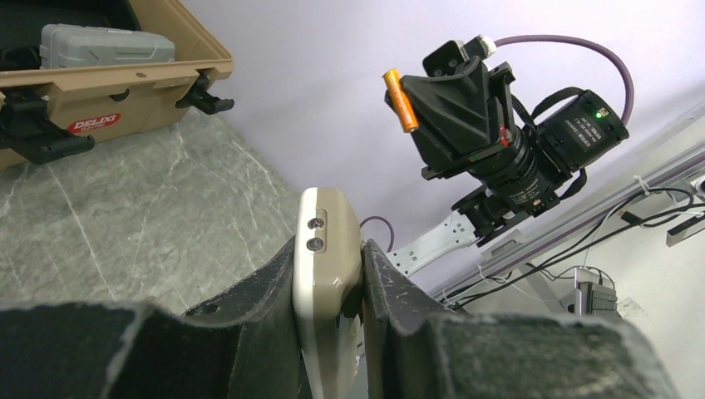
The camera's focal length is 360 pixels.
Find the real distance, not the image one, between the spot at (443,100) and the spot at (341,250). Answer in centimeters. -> 19
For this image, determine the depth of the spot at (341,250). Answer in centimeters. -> 11
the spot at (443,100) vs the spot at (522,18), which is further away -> spot at (522,18)
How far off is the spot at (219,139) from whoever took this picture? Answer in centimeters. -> 76
